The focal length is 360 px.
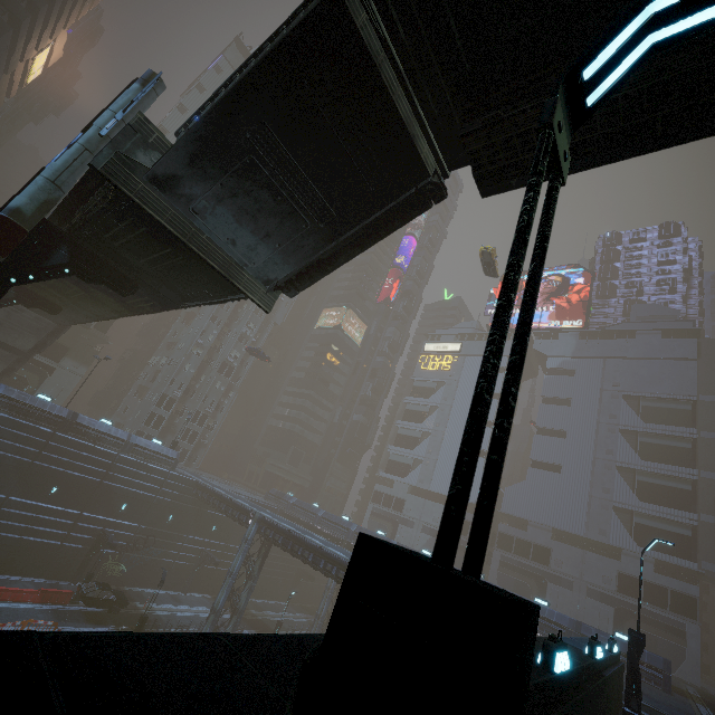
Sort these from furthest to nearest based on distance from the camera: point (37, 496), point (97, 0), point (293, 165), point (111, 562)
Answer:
point (97, 0) > point (111, 562) > point (37, 496) > point (293, 165)

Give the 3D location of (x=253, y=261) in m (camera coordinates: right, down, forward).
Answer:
(-3.12, -2.85, 10.66)

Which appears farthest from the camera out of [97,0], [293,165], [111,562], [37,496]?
[97,0]

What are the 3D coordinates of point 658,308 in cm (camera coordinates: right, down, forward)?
(5506, -889, 6538)

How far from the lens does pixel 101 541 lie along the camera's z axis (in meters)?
34.9

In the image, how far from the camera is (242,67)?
27.8 ft

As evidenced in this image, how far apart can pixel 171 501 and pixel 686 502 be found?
6639 centimetres

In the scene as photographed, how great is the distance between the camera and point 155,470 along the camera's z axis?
3988 centimetres

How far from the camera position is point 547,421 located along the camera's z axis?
63.0 meters

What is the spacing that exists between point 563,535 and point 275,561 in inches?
1753

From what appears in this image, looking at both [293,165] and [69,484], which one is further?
[69,484]

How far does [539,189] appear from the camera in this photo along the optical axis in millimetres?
2055

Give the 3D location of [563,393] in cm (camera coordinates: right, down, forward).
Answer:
(3690, 650, 6400)

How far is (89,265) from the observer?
43.3ft

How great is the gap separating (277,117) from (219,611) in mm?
37868

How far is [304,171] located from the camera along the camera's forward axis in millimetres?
8945

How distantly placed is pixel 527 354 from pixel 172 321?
233 feet

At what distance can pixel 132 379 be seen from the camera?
206ft

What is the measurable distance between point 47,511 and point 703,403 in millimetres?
84623

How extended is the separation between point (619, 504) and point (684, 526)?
7.01 metres

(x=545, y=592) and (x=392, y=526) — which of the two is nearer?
(x=545, y=592)

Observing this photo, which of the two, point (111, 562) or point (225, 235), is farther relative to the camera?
point (111, 562)

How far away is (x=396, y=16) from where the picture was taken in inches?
285
